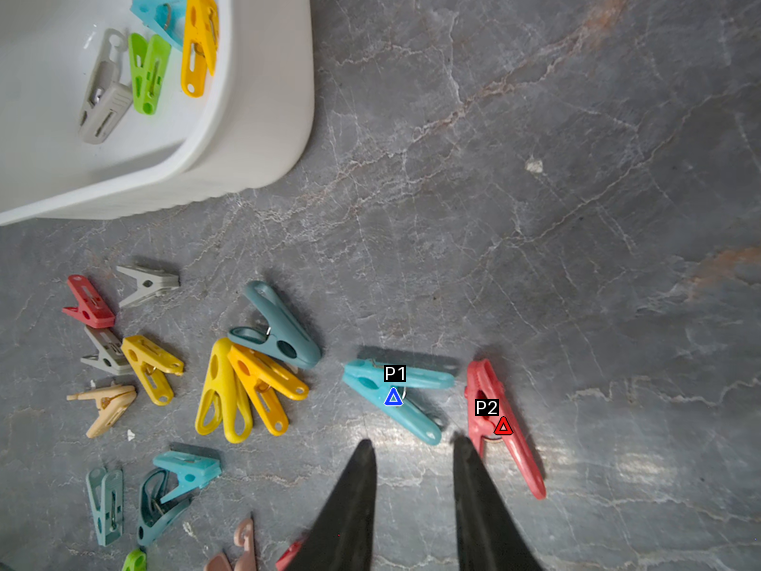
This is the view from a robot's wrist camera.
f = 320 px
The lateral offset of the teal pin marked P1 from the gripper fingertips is 0.8cm to the left.
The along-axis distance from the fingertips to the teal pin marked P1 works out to 5.4cm.
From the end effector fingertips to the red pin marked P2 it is 5.5cm.
